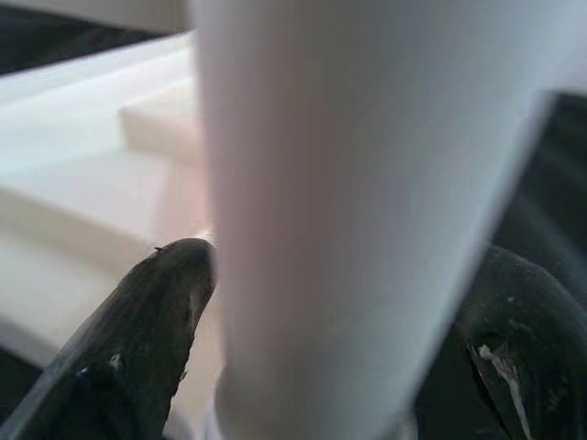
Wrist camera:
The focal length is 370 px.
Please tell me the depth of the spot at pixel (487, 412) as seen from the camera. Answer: 8.6 cm
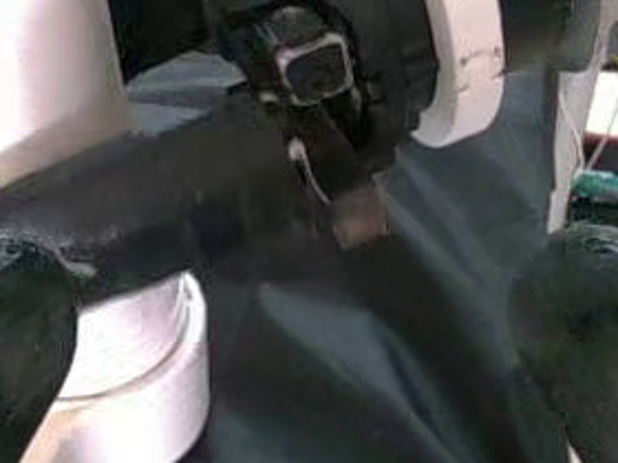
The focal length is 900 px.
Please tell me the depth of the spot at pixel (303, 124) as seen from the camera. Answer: 15.5 cm
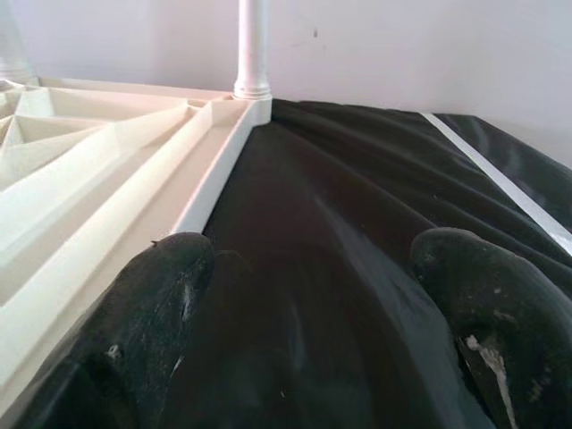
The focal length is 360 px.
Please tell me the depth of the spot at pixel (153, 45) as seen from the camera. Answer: 53.8 cm
